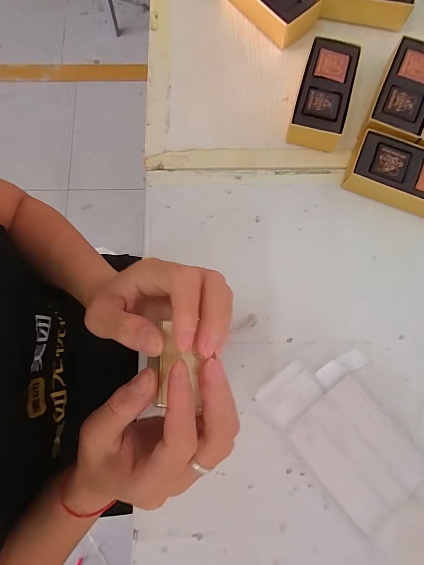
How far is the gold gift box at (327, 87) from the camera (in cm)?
33.3
